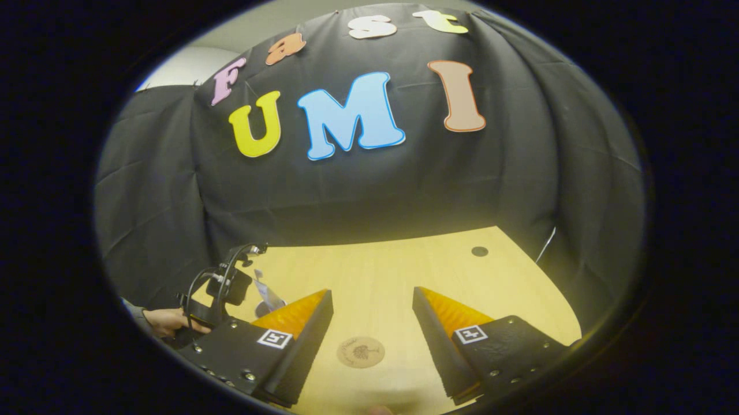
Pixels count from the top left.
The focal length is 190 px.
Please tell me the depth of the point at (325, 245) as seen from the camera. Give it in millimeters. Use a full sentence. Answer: The point at (325, 245) sits 753 mm from the camera.
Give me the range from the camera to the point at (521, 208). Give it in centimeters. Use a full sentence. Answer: The point at (521, 208) lies at roughly 48.4 cm from the camera.
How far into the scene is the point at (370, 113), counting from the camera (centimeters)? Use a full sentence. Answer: The point at (370, 113) has a depth from the camera of 48.8 cm.
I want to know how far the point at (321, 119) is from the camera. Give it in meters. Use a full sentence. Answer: The z-distance from the camera to the point at (321, 119) is 0.560 m.
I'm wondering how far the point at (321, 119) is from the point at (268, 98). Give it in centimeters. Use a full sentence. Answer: The distance from the point at (268, 98) to the point at (321, 119) is 31.6 cm.
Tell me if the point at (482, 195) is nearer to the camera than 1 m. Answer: Yep
